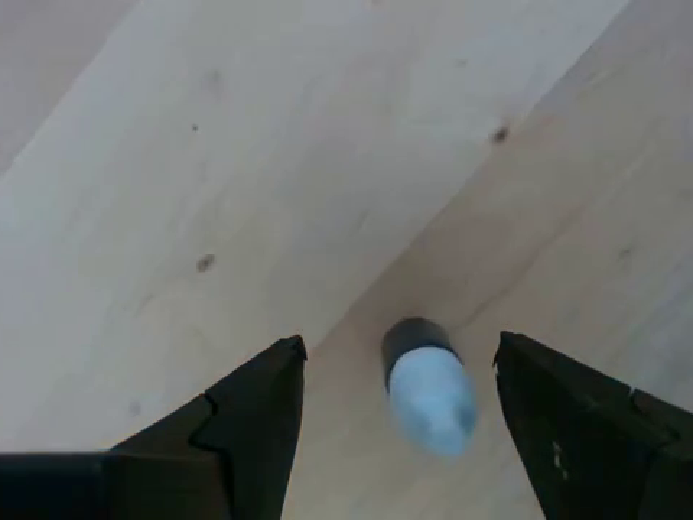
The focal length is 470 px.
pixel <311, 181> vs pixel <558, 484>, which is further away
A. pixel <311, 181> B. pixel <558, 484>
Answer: A.
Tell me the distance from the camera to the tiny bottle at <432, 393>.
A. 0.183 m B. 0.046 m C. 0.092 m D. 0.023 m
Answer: C.
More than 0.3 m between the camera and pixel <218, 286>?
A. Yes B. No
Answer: B.
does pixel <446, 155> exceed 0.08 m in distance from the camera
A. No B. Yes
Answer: B.
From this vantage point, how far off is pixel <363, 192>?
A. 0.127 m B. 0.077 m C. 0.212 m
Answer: A.
